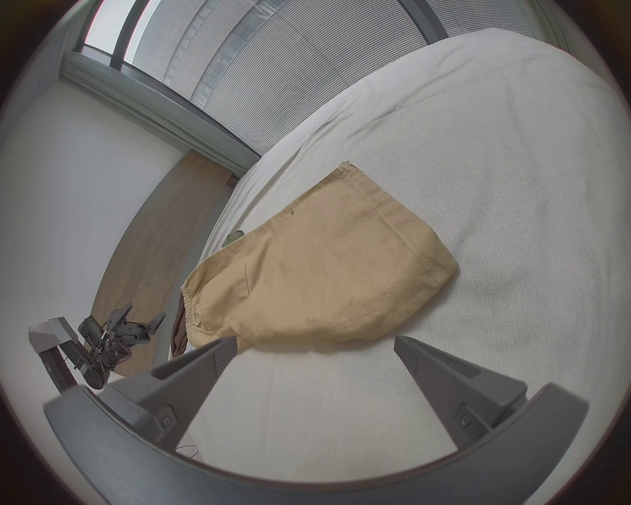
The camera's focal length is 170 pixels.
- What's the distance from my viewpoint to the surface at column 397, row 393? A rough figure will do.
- roughly 10 cm
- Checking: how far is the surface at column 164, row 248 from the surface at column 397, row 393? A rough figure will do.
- roughly 114 cm
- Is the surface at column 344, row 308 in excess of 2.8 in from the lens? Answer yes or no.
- yes
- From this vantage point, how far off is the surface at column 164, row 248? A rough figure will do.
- roughly 77 cm
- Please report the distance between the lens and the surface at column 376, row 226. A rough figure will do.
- roughly 17 cm
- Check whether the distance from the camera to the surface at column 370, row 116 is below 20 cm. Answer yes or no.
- no
